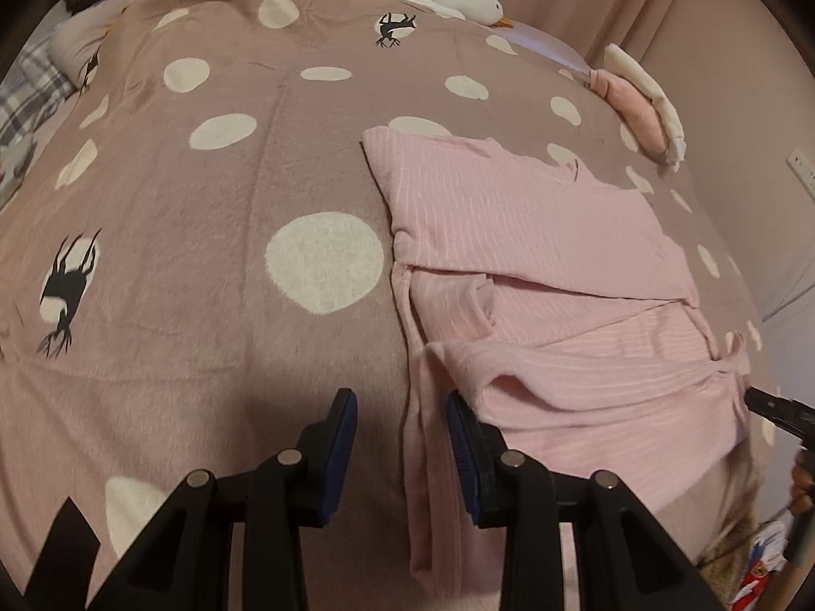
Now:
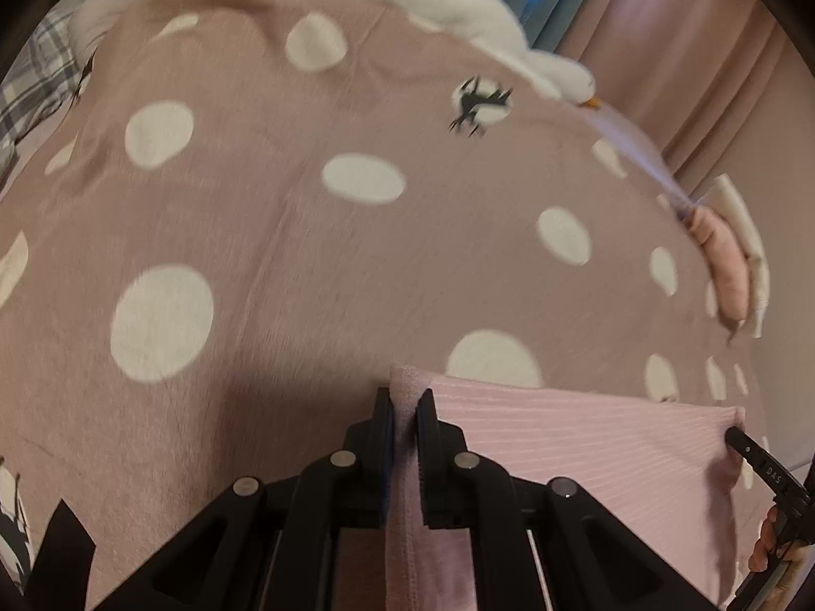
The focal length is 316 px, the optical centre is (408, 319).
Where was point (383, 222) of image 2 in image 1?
[342, 86]
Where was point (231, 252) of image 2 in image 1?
[259, 104]
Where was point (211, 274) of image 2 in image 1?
[250, 112]
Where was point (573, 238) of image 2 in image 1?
[473, 89]
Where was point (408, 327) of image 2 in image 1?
[364, 114]
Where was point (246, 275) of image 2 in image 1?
[271, 109]
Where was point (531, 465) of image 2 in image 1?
[449, 153]
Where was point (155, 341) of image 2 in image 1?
[222, 135]
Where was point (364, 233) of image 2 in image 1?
[332, 90]
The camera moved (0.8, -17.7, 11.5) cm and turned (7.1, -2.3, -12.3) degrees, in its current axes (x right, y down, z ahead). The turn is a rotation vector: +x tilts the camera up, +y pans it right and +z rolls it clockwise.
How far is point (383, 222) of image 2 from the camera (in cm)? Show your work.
Match in image 1: (342, 86)
Lens distortion: too large to triangulate
Depth by eye ≈ 21.2 cm
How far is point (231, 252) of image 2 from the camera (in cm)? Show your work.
Match in image 1: (259, 104)
Lens distortion: too large to triangulate
Depth by eye ≈ 16.3 cm
